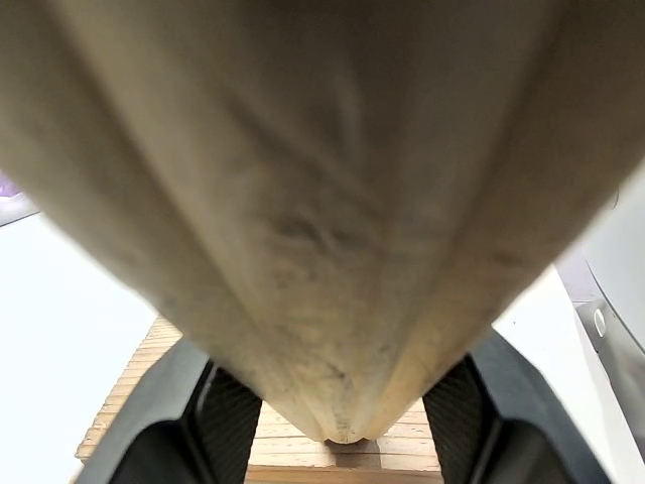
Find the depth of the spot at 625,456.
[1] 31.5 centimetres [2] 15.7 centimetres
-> [2] 15.7 centimetres
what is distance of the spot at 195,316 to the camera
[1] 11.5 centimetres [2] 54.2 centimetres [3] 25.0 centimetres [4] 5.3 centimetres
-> [4] 5.3 centimetres
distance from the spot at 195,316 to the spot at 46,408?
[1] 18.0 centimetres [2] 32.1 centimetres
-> [2] 32.1 centimetres
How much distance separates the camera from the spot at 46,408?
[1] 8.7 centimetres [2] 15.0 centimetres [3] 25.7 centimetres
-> [3] 25.7 centimetres
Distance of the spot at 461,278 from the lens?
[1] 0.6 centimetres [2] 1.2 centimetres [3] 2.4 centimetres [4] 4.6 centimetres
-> [4] 4.6 centimetres
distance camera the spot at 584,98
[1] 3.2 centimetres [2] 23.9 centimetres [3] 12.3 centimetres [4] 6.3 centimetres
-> [1] 3.2 centimetres
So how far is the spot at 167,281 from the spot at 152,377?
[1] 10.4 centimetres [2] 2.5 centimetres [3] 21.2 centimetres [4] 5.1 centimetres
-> [2] 2.5 centimetres
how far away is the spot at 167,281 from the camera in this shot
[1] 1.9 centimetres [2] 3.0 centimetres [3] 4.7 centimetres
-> [3] 4.7 centimetres
